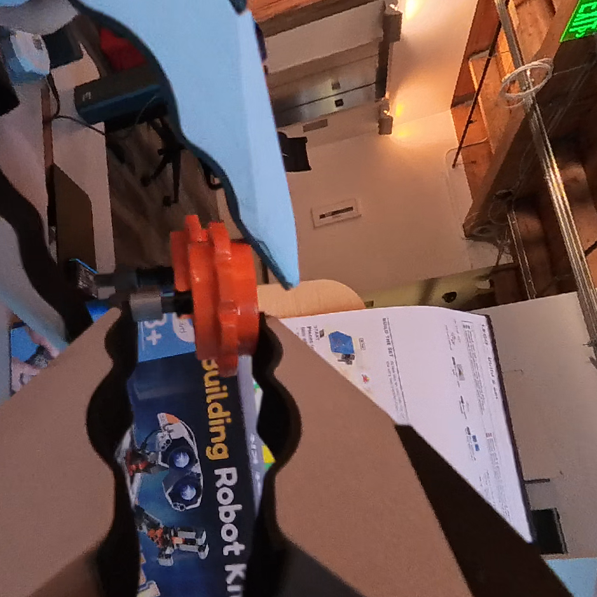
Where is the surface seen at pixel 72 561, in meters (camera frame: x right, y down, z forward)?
(-0.030, 0.035, 0.060)

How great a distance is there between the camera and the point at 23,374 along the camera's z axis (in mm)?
438

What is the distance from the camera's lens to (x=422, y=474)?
0.085 meters

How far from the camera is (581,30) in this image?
4.135 metres

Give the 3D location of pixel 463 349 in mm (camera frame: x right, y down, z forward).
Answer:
(184, 65, 648)

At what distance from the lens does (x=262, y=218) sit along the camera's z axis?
12.4cm

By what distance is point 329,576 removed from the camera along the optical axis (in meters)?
0.065

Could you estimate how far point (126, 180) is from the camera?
9.580 ft

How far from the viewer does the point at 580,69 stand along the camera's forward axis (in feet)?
15.261

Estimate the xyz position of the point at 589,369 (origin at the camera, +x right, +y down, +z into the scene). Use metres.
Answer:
(2.232, 0.615, 4.556)

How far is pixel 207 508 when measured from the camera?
1.250ft

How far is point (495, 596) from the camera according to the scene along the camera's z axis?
6.7 cm

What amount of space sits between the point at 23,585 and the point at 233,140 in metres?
0.094
